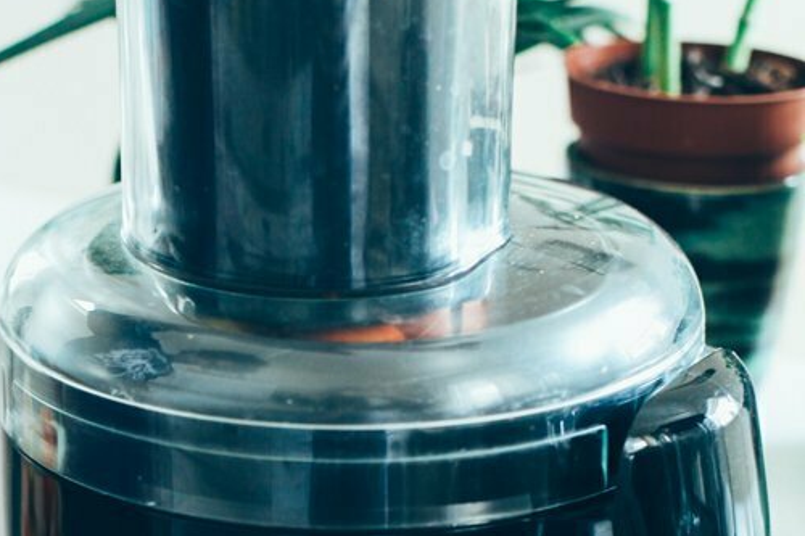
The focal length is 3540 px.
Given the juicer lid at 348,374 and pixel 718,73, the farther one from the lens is pixel 718,73.
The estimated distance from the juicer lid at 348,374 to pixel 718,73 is 0.285 m.
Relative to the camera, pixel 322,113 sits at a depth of 0.906 m.
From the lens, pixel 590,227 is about 0.979 m away.
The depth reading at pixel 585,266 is 0.951 m.
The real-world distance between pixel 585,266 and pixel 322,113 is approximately 0.092 m.
